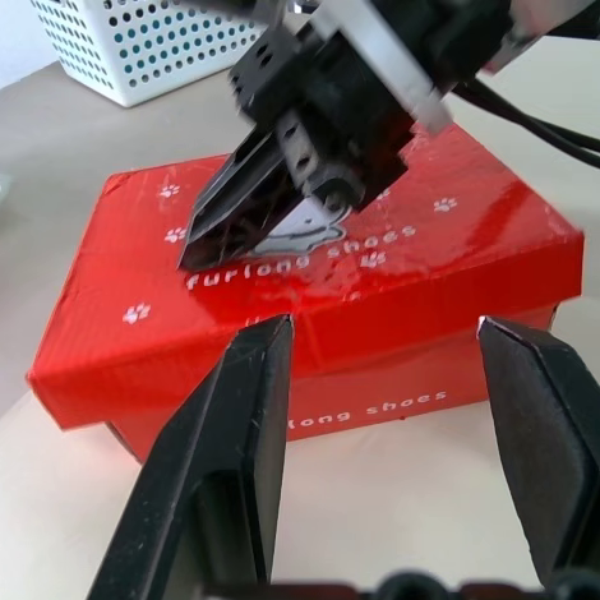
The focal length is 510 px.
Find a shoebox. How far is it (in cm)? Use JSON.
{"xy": [386, 287], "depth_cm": 17.8}
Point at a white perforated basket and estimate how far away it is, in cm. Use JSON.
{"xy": [133, 50], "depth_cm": 44.7}
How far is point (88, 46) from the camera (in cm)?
45.6
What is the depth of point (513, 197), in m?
0.209
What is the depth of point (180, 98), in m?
0.490
